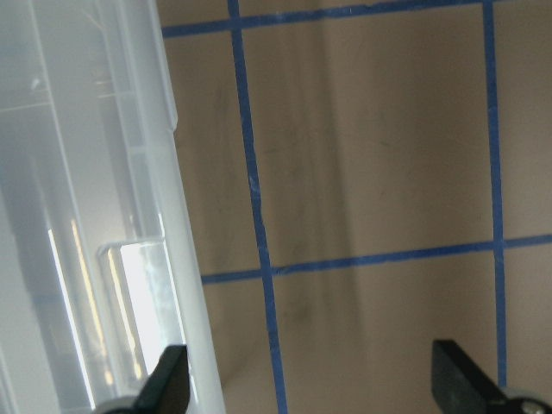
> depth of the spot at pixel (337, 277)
Around 40.7 cm
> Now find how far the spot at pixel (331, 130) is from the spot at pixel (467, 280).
Around 20.8 cm
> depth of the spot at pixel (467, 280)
Around 41.1 cm
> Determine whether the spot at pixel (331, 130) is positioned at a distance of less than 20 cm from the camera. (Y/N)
N
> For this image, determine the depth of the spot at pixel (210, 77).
Around 37.6 cm
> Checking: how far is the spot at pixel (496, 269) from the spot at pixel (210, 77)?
Around 34.4 cm
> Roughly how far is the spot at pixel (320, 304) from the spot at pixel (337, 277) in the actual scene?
Around 3.3 cm
